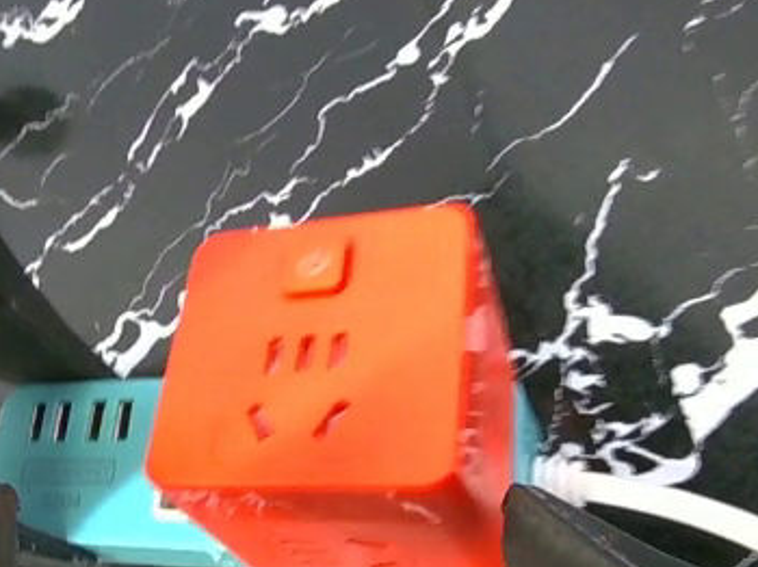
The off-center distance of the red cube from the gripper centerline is 0.6 inches right.
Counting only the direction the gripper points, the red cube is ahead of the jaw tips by 0.7 inches.
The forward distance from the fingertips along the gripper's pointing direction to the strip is 2.6 inches.
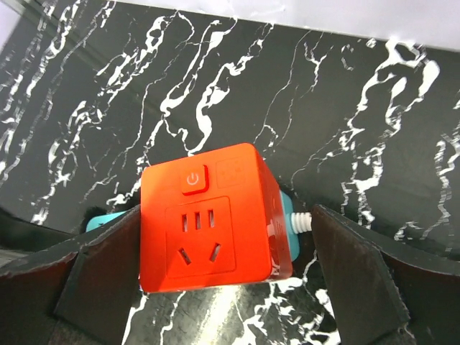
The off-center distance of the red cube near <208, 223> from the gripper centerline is 0.3 inches left.
